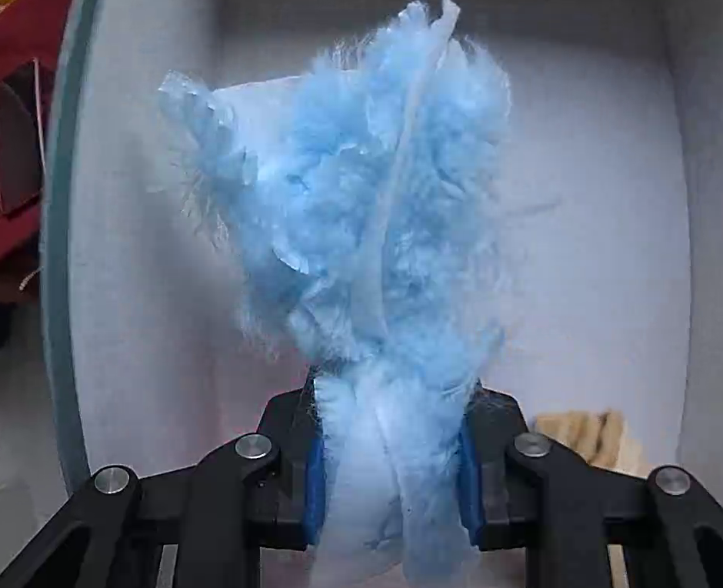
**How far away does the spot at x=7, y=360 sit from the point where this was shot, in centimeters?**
Approx. 70.2 centimeters

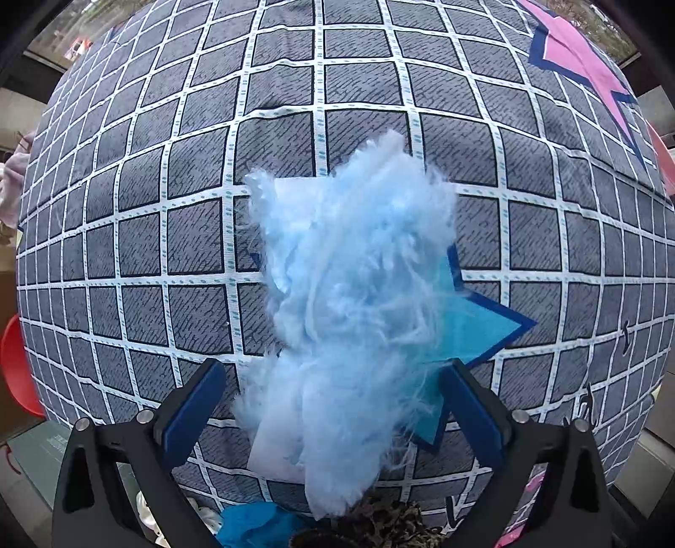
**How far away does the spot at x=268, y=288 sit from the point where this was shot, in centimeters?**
Approx. 10.2 centimeters

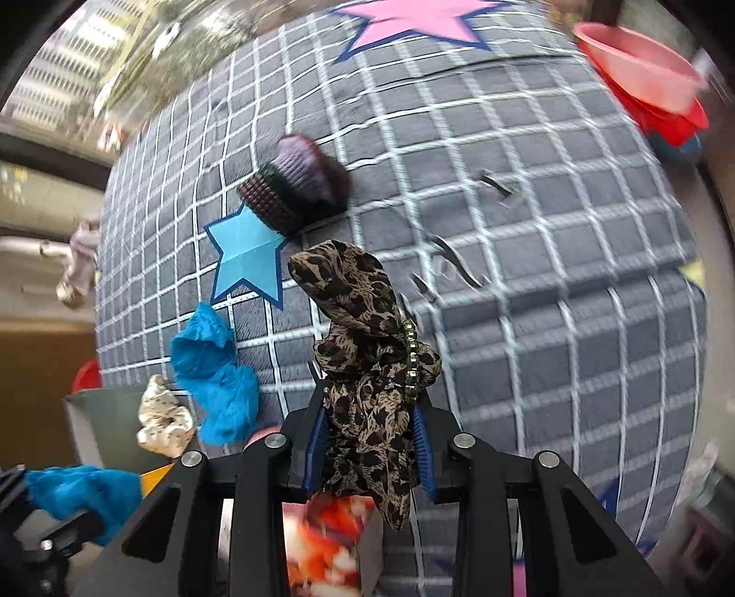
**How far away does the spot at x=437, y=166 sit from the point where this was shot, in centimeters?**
Approx. 17.8 centimeters

